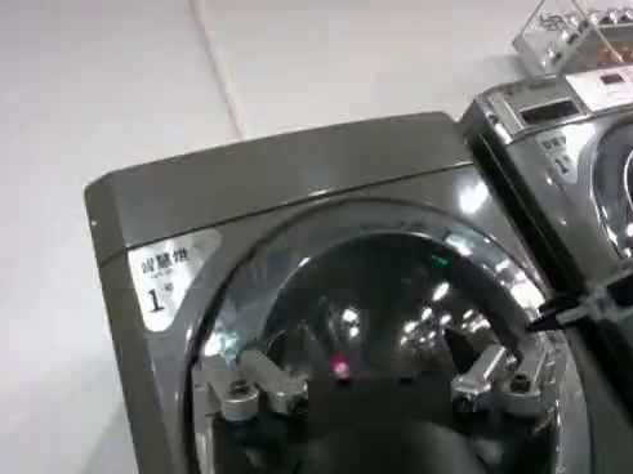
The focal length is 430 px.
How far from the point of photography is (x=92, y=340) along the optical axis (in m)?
1.399

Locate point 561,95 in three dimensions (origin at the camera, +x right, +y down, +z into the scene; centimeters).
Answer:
(55.4, -31.9, 91.8)

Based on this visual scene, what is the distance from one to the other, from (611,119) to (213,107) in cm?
154.2

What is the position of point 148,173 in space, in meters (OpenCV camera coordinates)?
(-0.261, -0.100, 0.686)

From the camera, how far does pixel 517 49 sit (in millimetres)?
2468

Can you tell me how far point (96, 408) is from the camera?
4.298ft

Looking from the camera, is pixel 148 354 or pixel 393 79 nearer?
pixel 148 354

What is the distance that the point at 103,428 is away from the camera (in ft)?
4.222

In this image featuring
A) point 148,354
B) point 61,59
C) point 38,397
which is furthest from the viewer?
point 61,59

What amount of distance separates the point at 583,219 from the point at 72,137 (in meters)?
1.792

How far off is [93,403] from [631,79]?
1714 millimetres

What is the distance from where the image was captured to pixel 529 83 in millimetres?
935

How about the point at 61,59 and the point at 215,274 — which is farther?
the point at 61,59

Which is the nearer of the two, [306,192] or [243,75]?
[306,192]

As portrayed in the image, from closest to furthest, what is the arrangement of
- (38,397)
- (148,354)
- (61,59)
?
(148,354)
(38,397)
(61,59)

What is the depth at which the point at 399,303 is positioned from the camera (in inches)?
25.54

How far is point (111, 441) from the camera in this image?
1274mm

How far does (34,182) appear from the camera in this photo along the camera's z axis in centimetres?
162.4

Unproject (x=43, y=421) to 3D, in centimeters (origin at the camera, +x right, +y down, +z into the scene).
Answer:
(-78.6, 53.5, 127.9)

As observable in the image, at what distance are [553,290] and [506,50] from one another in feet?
7.278

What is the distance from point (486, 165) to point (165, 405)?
76.6 centimetres

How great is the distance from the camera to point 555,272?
0.790 meters

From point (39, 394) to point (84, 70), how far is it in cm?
134.1
